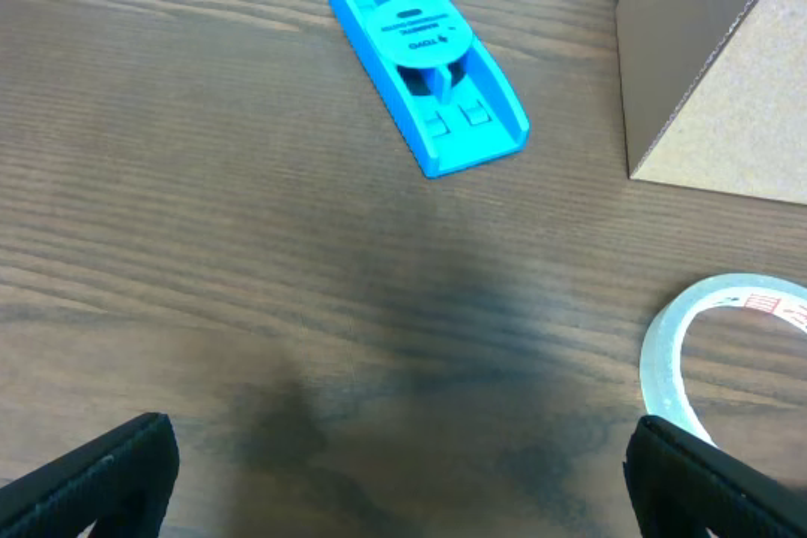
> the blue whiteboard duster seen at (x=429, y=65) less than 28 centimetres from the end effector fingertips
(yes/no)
Yes
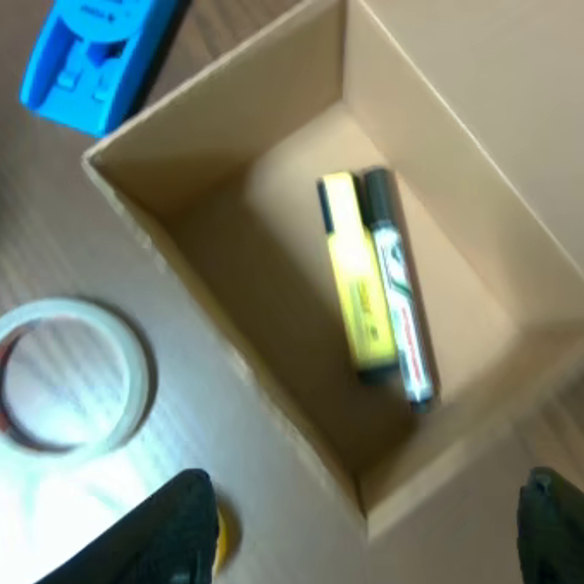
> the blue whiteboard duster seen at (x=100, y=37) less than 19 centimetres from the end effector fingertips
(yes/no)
No
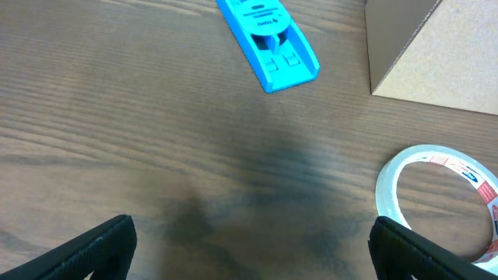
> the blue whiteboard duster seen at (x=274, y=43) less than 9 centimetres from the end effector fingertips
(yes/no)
No
